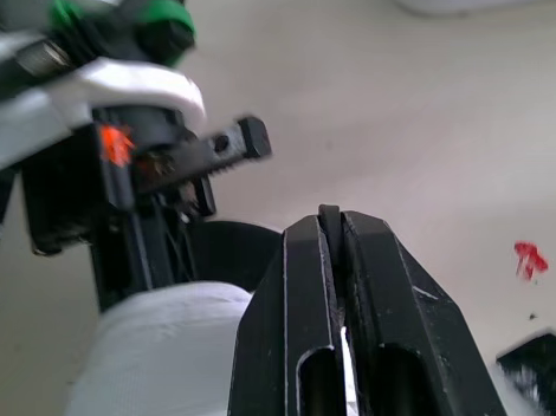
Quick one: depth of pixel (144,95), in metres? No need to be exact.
approximately 0.14 m
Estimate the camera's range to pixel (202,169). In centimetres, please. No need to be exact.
approximately 14 cm
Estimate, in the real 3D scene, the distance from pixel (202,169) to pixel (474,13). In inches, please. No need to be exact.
approximately 7 in
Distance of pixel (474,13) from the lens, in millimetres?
approximately 222 mm
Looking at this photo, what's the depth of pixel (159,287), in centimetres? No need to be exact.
approximately 15 cm
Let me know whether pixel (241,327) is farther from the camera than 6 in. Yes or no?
no
